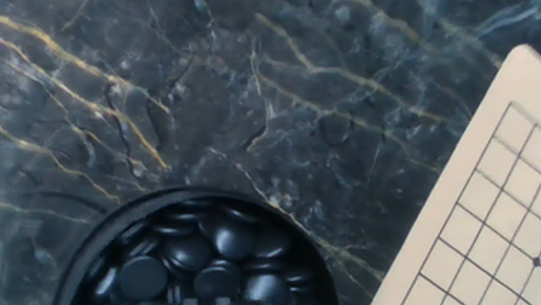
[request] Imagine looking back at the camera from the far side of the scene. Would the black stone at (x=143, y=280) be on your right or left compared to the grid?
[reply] Right
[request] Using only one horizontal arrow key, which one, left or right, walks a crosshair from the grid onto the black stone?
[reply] Left
